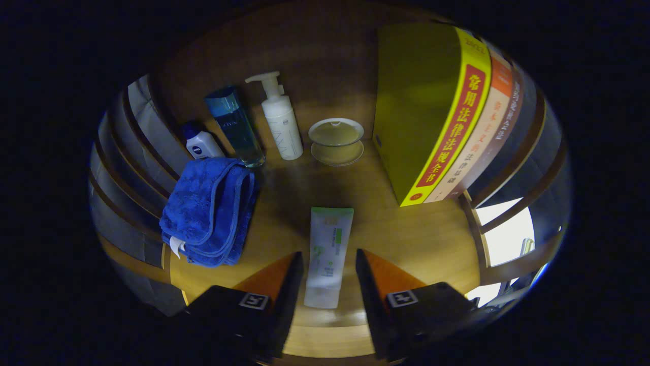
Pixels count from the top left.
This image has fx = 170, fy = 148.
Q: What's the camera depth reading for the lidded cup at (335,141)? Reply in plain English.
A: Seen from the camera, the lidded cup at (335,141) lies at a depth of 0.262 m.
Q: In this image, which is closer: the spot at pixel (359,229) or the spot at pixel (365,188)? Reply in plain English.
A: Checking the spot at pixel (359,229) against the spot at pixel (365,188), the one with less depth is the spot at pixel (359,229).
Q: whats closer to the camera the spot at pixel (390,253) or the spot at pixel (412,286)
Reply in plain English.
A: Looking at the spot at pixel (390,253) and the spot at pixel (412,286), the camera sits closer to the spot at pixel (412,286).
